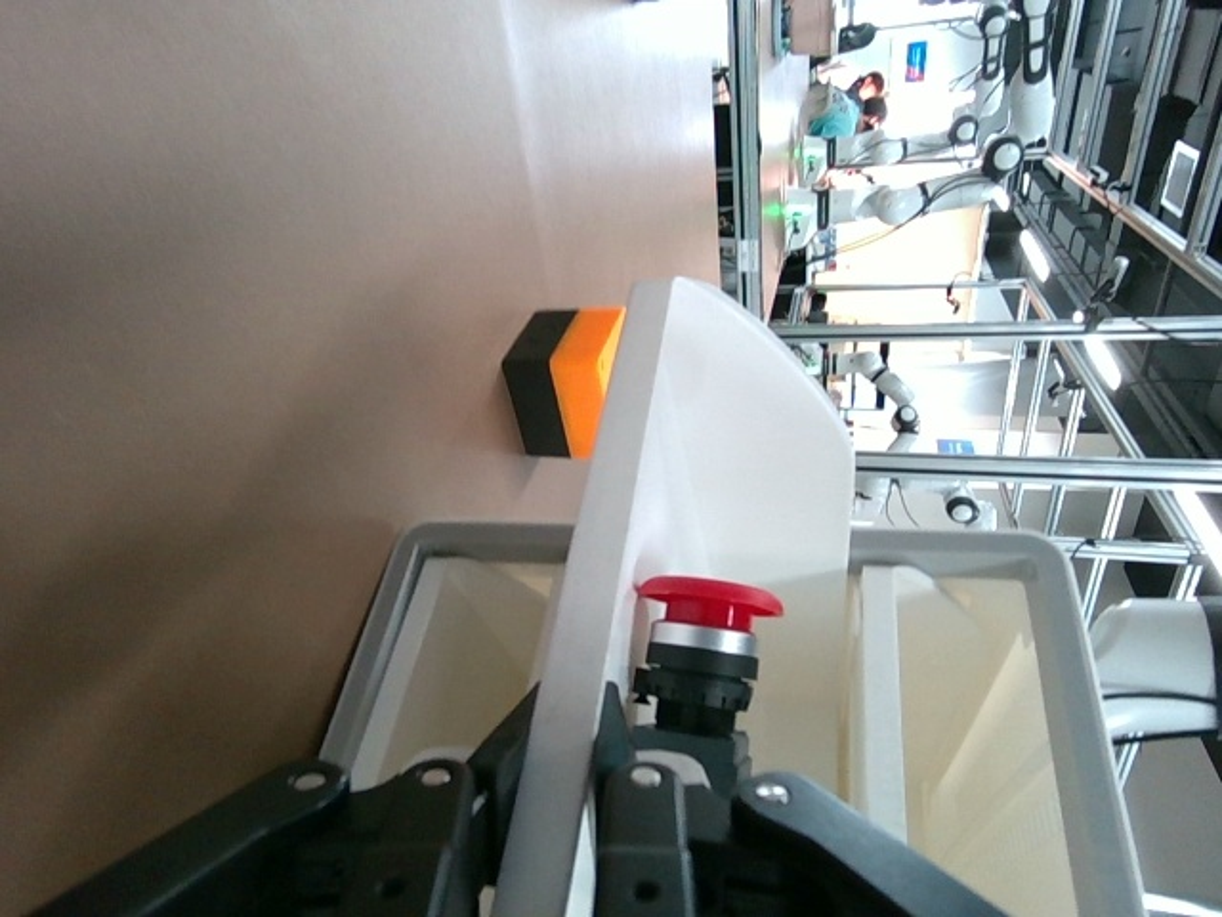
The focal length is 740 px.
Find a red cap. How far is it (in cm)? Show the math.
Location: (707, 602)
Edges: (706, 625), (713, 579)
Apparent size = √((713 − 706)² + (625 − 579)²) = 47 px
Real size ≈ 1.1 cm
Depth = focal length × real size ÷ apparent size = 740 × 1.1 ÷ 47 = 17.3 cm
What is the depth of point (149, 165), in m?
0.220
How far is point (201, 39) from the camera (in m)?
0.237
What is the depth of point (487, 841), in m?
0.094
